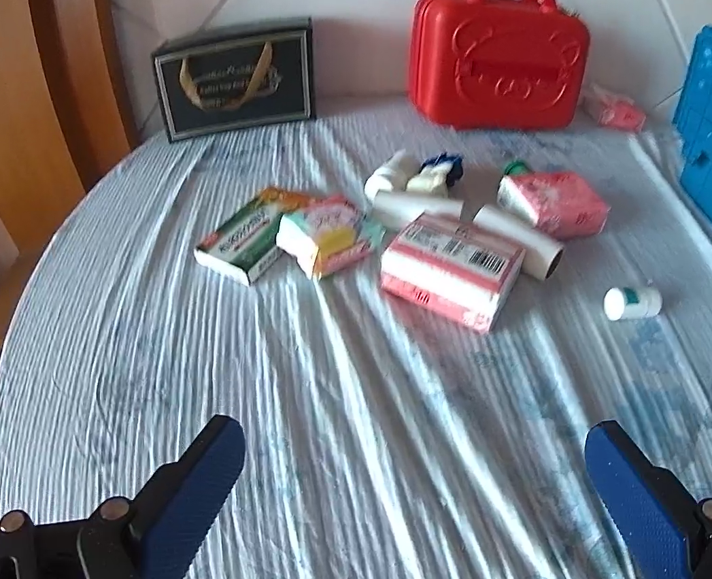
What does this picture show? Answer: A robot gripper faces a cloth-covered surface scattered with small packs, cartons, tubes and bottles, with a black box and a red case at the back.
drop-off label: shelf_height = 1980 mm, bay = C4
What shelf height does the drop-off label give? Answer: The label gives a shelf height of 1980 mm.
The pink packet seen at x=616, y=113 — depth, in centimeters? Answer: About 69.9 centimetres
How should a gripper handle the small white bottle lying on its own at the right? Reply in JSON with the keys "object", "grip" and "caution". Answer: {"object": "small white bottle", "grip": "close the fingers gently across its rounded sides", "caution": "it is lying on its side and may roll, so approach slowly"}
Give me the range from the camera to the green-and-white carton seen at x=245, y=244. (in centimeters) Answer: About 45.5 centimetres
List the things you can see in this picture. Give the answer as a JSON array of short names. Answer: ["black box with a gold ribbon handle", "red case with an embossed face", "green and white carton", "multicoloured pack", "pink and white packs", "white cardboard-like tubes", "small white bottle", "blue plastic object", "striped cloth", "gripper fingers"]
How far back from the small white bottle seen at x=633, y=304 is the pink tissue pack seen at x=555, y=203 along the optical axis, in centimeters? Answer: About 8.0 centimetres
